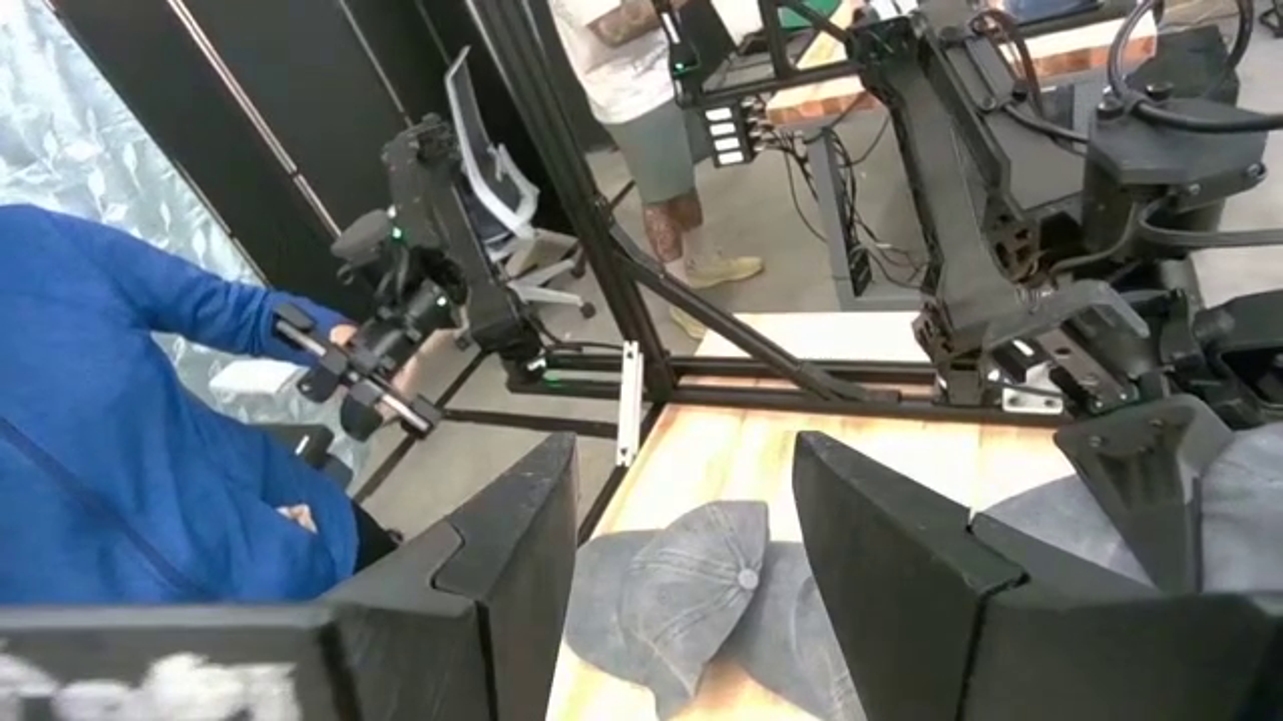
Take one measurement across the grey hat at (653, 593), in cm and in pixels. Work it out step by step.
Actual size ~ 17.7 cm
Edges: (608, 671), (706, 505)
Size in pixels = sqrt((706 - 608)**2 + (671 - 505)**2) = 193 px
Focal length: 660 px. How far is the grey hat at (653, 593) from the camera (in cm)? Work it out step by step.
Depth = focal length * actual size / size in pixels = 660 * 17.7 / 193 = 60.5 cm
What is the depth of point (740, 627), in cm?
55.4
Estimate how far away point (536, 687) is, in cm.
7.8
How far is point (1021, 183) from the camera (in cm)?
41.4
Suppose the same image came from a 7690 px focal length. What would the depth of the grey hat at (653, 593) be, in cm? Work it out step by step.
Depth = focal length * actual size / size in pixels = 7690 * 17.7 / 193 = 705.2 cm
